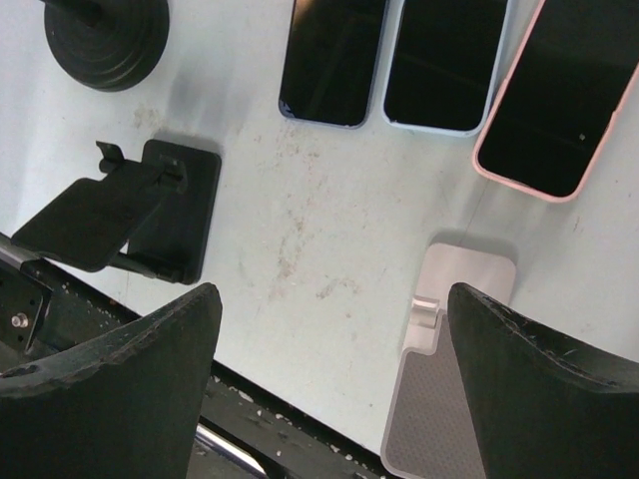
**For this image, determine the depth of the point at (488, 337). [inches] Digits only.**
4.2

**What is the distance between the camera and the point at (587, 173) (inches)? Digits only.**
10.9

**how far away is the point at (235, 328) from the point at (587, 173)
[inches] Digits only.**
11.5

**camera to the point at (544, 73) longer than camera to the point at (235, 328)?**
No

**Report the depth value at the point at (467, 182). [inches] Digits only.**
12.2

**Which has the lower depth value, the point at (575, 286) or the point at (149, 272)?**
point at (575, 286)

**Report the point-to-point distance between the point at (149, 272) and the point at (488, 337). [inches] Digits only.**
11.6

